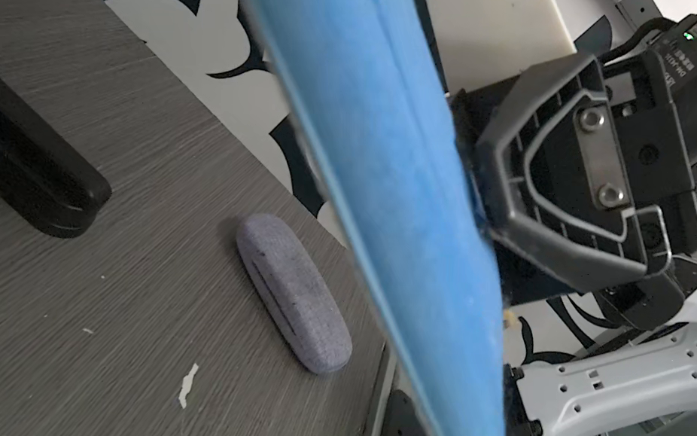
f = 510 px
Please tell me the depth of the surface at 492,404 as seen from the camera. Roughly is fine. Write numbers in words.
=> eight centimetres
dist the surface at 492,404 to the surface at 48,129? Roughly is fine. Write numbers in words.
=> forty centimetres
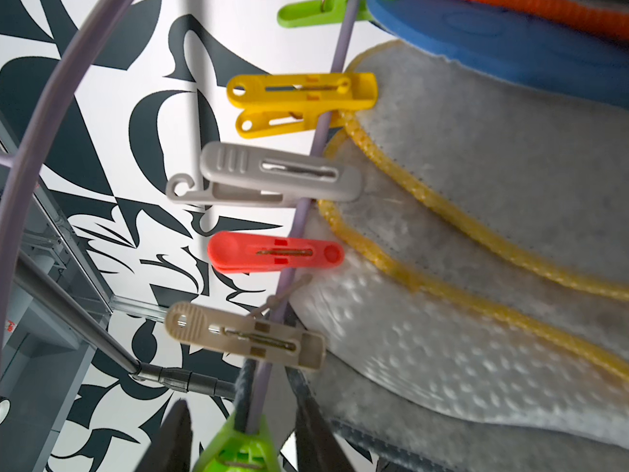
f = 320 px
Please tell me the depth of the surface at 176,149 as seen from the camera. Roughly is fine. Write numbers in words.
=> forty-four centimetres
dist the surface at 176,149 to the surface at 60,76? Roughly is fine. Write numbers in words.
=> thirty-eight centimetres
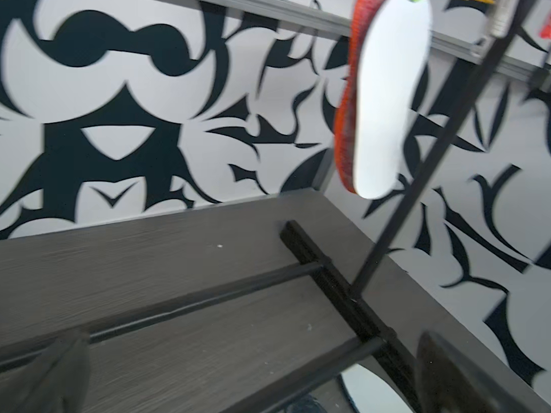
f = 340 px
Please tell me the depth of the surface at 303,290 as seen from the camera. Roughly is fine. Write numbers in words.
=> sixty-five centimetres
dist the surface at 330,411 to the surface at 268,181? Roughly is fine. Write numbers in words.
=> fifty centimetres
